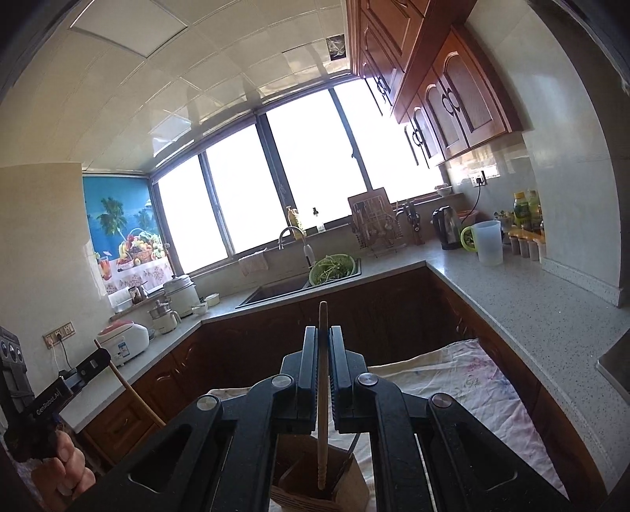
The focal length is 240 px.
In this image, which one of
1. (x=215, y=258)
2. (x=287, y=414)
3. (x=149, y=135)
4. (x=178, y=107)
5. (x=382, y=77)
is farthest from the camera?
(x=215, y=258)

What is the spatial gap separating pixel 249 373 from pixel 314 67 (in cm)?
227.9

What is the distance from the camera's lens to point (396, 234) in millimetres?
1522

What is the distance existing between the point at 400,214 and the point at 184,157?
2.047 meters

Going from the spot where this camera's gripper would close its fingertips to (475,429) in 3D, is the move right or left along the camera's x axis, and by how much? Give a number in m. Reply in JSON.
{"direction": "right", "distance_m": 0.042}

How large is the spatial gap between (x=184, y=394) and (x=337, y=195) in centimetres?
177.1

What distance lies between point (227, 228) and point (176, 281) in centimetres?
68.8

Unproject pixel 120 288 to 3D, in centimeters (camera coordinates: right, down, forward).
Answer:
(-161.1, 14.2, 146.2)

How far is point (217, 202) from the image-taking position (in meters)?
2.041

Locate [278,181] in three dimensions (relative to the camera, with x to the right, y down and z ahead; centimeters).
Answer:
(-34.5, -73.9, 191.1)

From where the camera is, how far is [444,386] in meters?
0.425

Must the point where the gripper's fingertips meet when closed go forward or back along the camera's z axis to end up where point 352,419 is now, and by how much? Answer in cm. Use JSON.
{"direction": "back", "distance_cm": 6.5}

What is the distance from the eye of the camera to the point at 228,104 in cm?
153.4

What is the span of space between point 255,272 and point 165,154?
5.193 feet

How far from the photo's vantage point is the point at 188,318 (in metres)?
1.585

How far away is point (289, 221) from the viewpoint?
71.78 inches

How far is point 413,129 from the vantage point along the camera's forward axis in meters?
1.316

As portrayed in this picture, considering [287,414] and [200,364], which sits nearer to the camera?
[287,414]

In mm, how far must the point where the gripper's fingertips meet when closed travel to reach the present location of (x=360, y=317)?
1198

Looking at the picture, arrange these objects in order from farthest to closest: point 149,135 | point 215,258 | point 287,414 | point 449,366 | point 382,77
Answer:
point 215,258
point 149,135
point 382,77
point 449,366
point 287,414

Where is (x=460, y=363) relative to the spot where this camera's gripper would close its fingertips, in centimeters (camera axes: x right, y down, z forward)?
(31.6, 17.5, 32.6)

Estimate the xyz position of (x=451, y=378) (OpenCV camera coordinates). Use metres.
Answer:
(0.286, 0.235, 0.436)

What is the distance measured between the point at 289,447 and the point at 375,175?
188.9 cm

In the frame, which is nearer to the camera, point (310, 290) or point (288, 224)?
point (310, 290)

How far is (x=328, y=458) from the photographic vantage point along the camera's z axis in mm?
234

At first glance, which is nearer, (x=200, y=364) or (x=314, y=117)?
(x=200, y=364)

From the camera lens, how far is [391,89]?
103.8 centimetres
